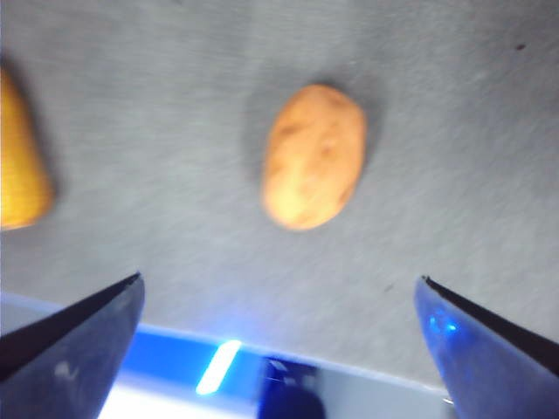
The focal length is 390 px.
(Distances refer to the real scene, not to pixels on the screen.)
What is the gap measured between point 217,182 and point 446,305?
242 millimetres

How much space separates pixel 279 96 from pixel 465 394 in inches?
10.31

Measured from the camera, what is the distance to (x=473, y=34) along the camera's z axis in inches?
10.95

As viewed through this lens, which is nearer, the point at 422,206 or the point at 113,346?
the point at 113,346

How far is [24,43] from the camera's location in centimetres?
31.6

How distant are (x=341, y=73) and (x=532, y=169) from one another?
154 mm

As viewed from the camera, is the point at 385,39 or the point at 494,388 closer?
the point at 494,388

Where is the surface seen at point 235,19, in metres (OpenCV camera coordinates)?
(-0.038, -0.141, 0.296)

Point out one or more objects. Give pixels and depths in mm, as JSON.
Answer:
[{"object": "potato", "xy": [314, 155], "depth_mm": 252}]

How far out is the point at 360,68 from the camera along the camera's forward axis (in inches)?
11.40

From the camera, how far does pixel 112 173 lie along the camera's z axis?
318mm

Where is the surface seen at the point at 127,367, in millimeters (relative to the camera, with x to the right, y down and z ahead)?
(-28, 28, 69)

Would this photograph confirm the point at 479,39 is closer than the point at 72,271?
Yes

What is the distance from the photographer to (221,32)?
298 mm

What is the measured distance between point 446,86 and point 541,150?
81mm

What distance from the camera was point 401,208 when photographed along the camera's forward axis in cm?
29.7

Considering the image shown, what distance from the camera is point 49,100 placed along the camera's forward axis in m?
0.318

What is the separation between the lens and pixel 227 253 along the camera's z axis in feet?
1.034
